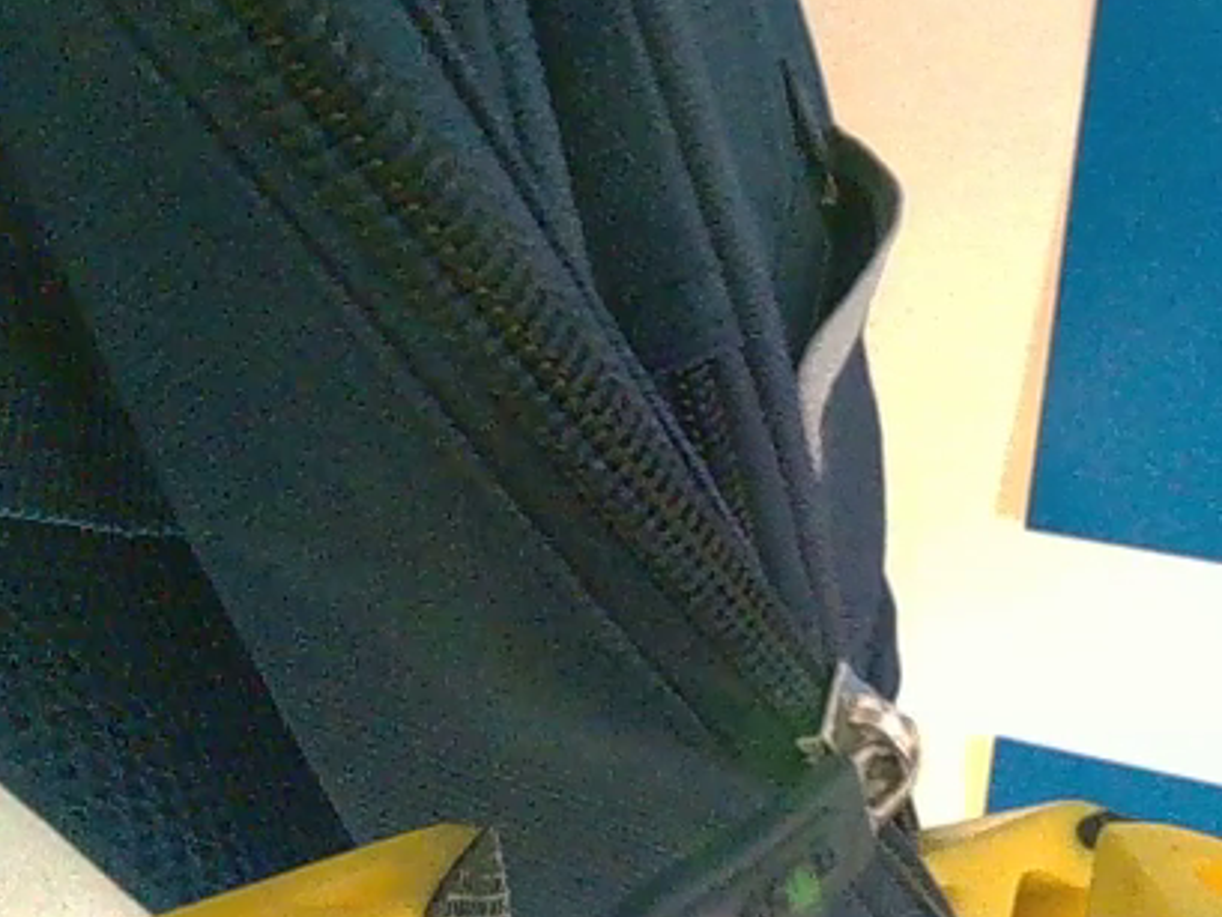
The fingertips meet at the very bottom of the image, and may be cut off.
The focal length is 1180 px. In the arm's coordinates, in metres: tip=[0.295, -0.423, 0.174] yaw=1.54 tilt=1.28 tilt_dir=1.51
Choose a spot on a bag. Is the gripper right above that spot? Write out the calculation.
Bag: at (351, 222)
Where the gripper would land: (795, 883)
Error right in the picture ≈ -0.003 m
Error up in the picture ≈ 0.053 m
Picture right, in the arm's axes = (cos(yaw), sin(yaw)) = (cos(1.54), sin(1.54)) = (0.031, 1.000)
Picture up, in the arm's axes = (-sin(yaw), cos(yaw)) = (-1.000, 0.031)
Move = error right × picture right + error up × picture up = -0.003 × (0.031, 1.000) + 0.053 × (-1.000, 0.031) = (-0.053, -0.001) m
New position = tip + move = (0.295, -0.423) + (-0.053, -0.001) = (0.242, -0.424) m
Distance to move = √((-0.053)² + (-0.001)²) = 0.053 m
Lined up (within 0.02 m)? 0.053 ≥ 0.02, so no
